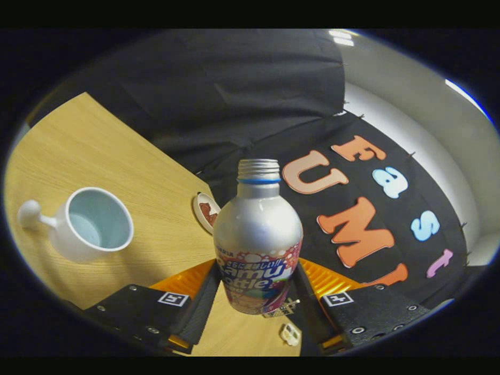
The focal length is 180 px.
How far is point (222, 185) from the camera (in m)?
0.851
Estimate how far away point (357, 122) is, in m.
0.832
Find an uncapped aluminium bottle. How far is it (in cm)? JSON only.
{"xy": [258, 230], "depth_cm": 9.9}
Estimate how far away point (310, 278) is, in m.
0.103
